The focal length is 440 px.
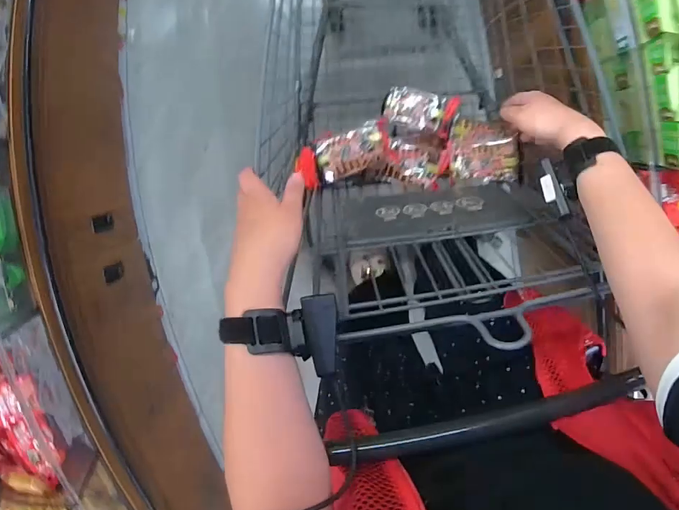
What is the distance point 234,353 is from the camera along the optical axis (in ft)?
1.132

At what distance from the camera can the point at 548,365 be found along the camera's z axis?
0.474 m

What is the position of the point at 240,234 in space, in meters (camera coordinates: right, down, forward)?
(-0.094, -0.017, 0.413)

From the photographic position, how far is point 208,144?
129.1cm

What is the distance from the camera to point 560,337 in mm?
511

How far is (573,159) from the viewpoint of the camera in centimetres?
39.1

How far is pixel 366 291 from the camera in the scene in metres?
1.280

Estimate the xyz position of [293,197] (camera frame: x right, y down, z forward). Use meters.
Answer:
(-0.045, -0.054, 0.422)

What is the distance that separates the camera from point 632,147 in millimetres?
542

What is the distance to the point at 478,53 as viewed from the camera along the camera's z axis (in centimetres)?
122.3

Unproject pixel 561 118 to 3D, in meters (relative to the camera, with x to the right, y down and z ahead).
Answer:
(0.239, -0.148, 0.421)

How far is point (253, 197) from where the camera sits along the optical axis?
0.433 m
